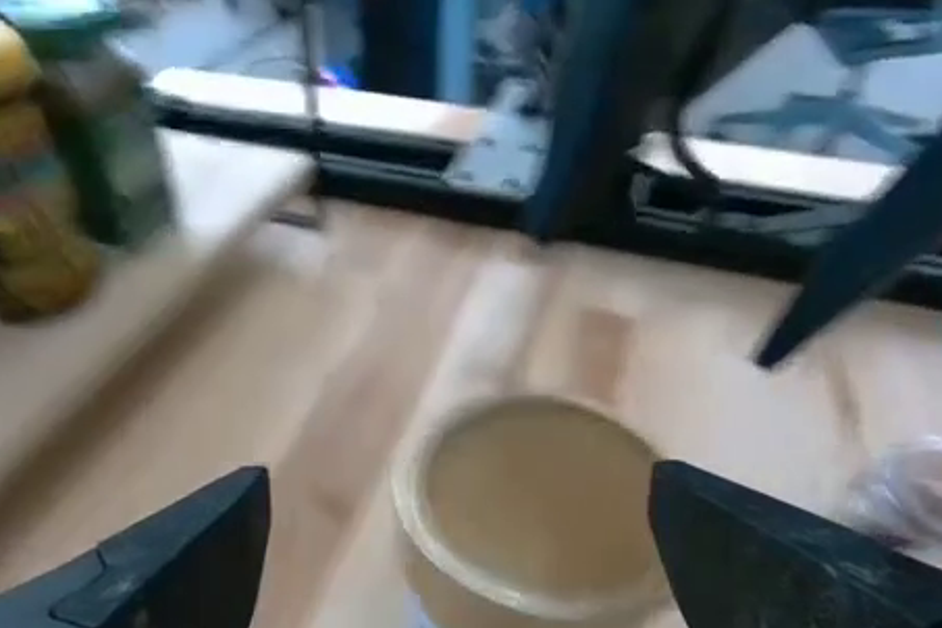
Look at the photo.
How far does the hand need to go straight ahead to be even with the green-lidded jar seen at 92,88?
About 20 centimeters.
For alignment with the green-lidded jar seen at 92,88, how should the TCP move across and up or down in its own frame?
The gripper should go 13 centimeters left and 7 centimeters up.
